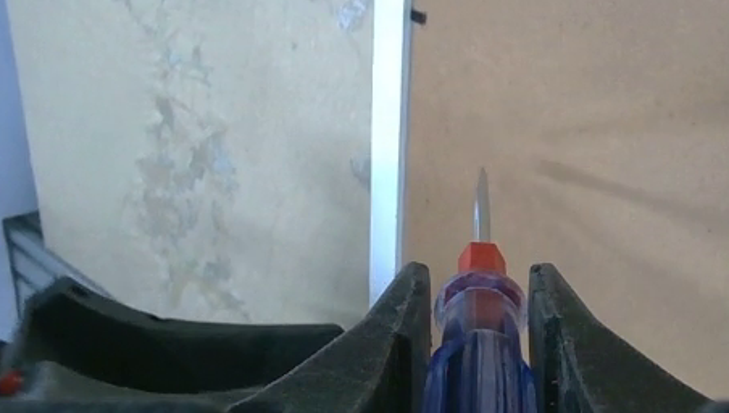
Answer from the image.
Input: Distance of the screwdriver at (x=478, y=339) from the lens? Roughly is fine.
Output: I'd estimate 13 cm.
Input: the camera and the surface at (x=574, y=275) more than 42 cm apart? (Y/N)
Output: N
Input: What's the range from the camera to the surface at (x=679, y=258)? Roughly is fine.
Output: Maybe 21 cm.
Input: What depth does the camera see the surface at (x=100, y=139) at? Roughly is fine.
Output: Its depth is about 49 cm.
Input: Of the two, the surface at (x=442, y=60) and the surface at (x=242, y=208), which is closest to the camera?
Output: The closer one is the surface at (x=442, y=60).
